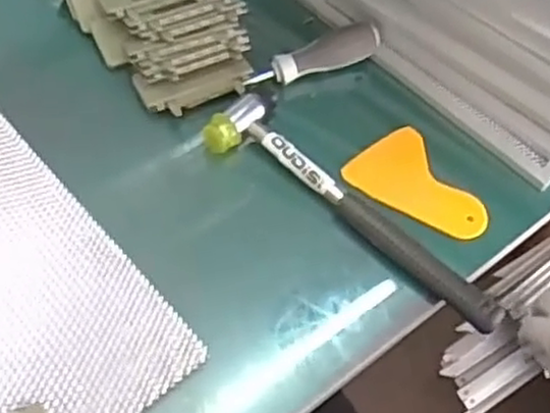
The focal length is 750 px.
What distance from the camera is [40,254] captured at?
49.1 cm

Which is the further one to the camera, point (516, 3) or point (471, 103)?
point (471, 103)

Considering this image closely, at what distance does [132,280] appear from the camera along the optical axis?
1.596 ft

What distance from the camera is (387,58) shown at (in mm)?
601

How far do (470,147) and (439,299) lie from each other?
155mm

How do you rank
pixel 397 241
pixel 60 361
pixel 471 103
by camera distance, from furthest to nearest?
pixel 471 103 → pixel 397 241 → pixel 60 361

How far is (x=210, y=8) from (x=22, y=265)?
0.233m

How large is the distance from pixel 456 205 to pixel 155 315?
0.228 meters

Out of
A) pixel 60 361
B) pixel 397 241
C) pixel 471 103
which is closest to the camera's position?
pixel 60 361

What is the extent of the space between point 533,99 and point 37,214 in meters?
0.357

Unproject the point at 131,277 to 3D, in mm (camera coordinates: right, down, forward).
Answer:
(-92, 46, 488)

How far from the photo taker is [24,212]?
1.652ft

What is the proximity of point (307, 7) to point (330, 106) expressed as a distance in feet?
0.311

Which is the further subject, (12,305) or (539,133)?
(539,133)

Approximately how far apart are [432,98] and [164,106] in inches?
8.35

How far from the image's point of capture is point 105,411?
0.450m

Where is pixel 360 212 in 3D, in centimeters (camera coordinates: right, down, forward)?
(5.9, 0.4, 51.8)

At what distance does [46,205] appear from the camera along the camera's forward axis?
508 mm

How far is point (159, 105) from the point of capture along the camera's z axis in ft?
1.818

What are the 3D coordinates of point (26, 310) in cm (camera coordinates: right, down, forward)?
(-15.5, 6.5, 47.3)

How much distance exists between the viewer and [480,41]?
0.539 meters

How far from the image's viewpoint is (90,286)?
0.483m
